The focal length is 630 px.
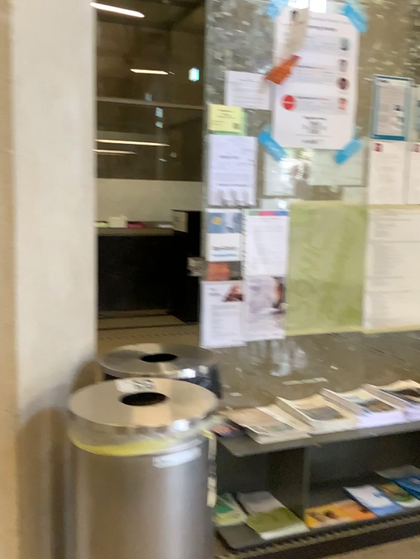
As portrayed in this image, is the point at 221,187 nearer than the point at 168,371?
No

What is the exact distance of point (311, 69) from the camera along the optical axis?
275 centimetres

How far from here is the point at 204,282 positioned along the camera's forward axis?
2.76 metres

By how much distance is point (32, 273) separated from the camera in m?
1.62

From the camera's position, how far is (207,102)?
8.71 feet

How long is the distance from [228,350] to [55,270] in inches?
48.5

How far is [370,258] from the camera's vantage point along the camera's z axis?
3.03m

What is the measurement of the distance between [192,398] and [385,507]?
1588mm

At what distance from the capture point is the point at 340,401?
9.48ft

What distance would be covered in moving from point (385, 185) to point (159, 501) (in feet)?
6.79

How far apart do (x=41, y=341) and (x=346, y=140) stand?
181 centimetres

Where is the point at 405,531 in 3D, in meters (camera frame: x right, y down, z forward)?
(0.84, 1.08, 2.68)

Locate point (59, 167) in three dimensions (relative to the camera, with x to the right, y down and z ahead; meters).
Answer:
(-0.42, -0.31, 1.76)

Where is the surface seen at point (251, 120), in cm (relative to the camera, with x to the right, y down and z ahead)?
(18, -69, 272)

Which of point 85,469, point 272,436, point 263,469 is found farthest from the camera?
point 263,469

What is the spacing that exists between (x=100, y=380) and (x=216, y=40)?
157cm

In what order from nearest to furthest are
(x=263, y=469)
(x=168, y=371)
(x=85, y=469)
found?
(x=85, y=469), (x=168, y=371), (x=263, y=469)

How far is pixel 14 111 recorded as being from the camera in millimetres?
1491

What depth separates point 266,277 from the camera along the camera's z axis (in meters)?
2.84

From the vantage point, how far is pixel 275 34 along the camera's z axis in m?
2.70

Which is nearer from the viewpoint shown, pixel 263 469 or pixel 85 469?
pixel 85 469

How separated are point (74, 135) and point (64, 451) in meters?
0.93
